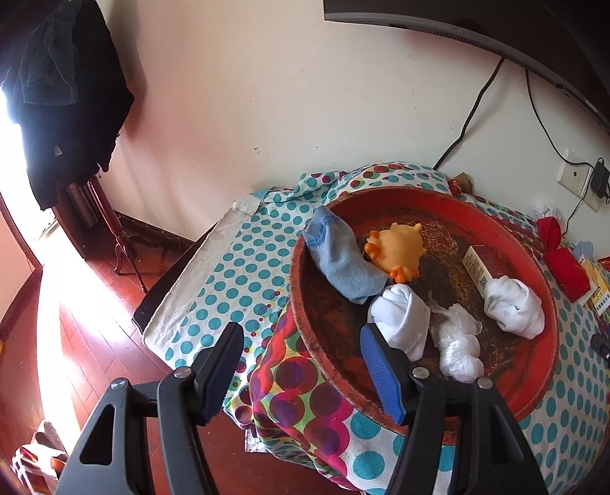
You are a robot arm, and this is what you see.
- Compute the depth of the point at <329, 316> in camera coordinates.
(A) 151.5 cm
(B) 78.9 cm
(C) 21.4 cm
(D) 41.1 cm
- (C) 21.4 cm
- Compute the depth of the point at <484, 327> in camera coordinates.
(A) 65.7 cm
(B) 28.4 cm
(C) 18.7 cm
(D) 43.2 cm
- (C) 18.7 cm
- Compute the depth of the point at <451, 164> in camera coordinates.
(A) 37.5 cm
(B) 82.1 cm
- (A) 37.5 cm
